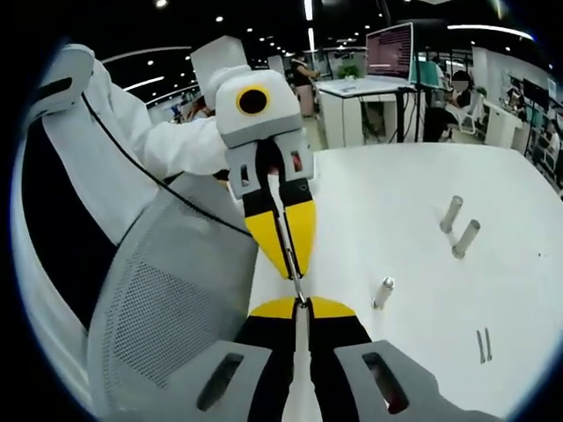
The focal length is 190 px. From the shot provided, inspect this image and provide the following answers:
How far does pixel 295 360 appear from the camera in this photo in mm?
168

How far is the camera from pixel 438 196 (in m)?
0.298

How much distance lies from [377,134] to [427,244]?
2.267m

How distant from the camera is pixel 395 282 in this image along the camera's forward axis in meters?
0.211

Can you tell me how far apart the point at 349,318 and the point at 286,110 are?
158mm

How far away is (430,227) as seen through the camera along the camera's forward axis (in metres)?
0.255

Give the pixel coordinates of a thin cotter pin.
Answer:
(289,254)

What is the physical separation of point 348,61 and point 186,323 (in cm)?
513.8

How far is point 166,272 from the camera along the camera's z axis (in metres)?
0.190

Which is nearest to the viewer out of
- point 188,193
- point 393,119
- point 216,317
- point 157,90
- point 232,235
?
point 216,317

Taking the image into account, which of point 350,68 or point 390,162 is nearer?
point 390,162

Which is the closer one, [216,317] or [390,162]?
[216,317]

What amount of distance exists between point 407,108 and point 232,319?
216.2 cm

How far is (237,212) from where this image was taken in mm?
317

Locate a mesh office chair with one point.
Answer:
(167,298)

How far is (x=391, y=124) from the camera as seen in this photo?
1.762 metres

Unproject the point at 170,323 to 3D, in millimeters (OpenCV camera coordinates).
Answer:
(-149, 131, 159)

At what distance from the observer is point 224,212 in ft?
0.969

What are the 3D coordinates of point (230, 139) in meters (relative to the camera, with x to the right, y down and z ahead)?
(-0.058, -0.070, 0.154)
